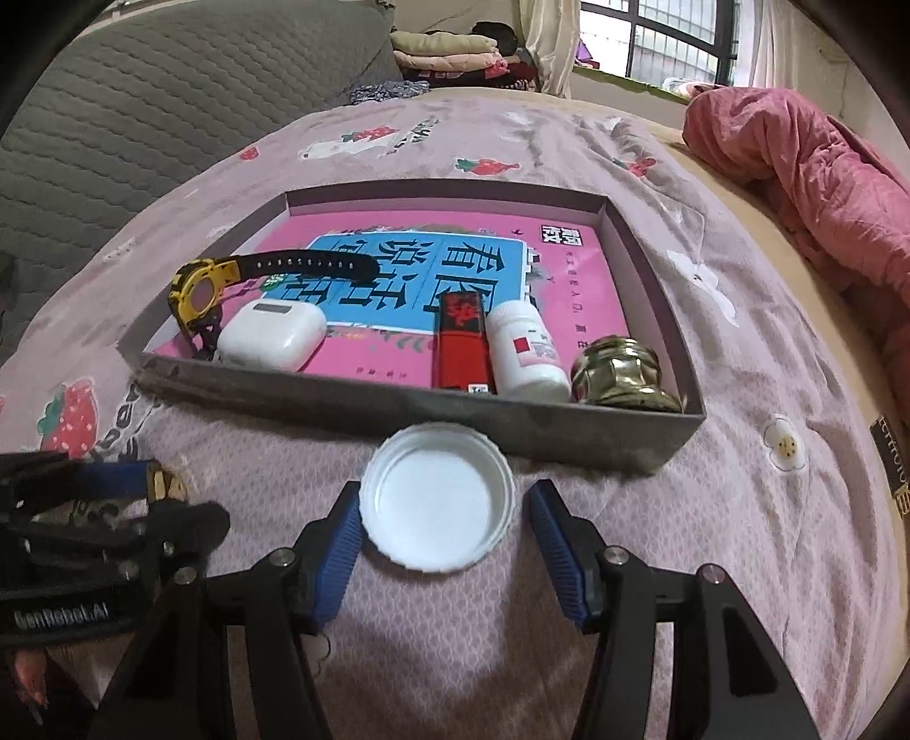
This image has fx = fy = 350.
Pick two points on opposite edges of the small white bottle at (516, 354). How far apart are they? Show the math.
True size ≈ 2.5 cm
Edges: (491, 359), (554, 348)
Apparent size = √((554 − 491)² + (359 − 348)²) = 64 px
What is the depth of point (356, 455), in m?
0.130
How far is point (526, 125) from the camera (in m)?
0.458
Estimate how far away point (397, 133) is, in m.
0.446
